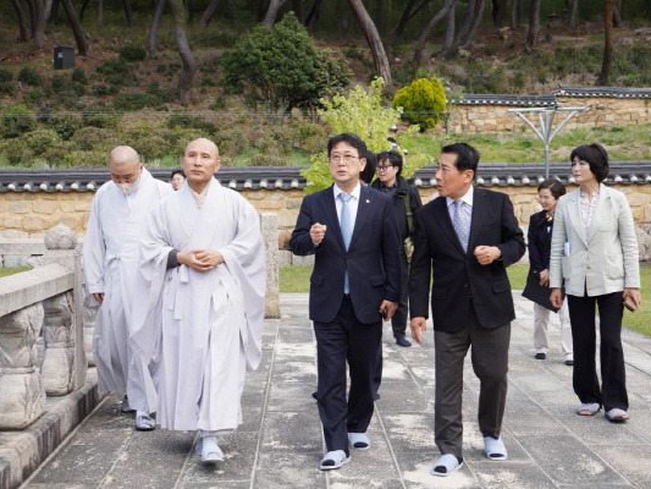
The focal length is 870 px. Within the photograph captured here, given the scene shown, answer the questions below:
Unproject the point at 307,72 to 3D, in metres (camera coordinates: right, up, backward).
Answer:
(-0.60, 5.63, -28.63)

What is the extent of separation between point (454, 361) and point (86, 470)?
6.89ft

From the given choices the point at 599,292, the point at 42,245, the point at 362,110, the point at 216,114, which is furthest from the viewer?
the point at 216,114

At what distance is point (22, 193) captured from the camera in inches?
689

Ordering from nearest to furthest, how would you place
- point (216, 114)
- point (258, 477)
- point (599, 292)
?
1. point (258, 477)
2. point (599, 292)
3. point (216, 114)

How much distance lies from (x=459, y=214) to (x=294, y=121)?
71.5ft

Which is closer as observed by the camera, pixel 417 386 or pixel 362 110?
pixel 417 386

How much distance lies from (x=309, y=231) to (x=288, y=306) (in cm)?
662

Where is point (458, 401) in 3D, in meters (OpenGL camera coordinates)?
(0.73, -0.86, -4.80)

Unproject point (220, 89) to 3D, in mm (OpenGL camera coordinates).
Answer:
(-4343, 6390, -36097)

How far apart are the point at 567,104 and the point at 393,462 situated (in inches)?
1178

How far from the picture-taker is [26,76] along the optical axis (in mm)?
36191

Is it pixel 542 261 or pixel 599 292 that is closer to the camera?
pixel 599 292

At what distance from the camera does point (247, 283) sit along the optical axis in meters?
5.20

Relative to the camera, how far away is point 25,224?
57.5ft

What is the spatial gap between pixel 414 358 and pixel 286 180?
10.2 metres

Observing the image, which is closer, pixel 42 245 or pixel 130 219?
pixel 130 219

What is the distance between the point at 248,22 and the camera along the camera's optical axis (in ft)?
153

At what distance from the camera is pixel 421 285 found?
4871 millimetres

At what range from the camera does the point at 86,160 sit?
22329 millimetres

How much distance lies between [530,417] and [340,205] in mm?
2064

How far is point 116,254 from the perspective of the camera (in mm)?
5917

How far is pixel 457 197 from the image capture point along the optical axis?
485cm
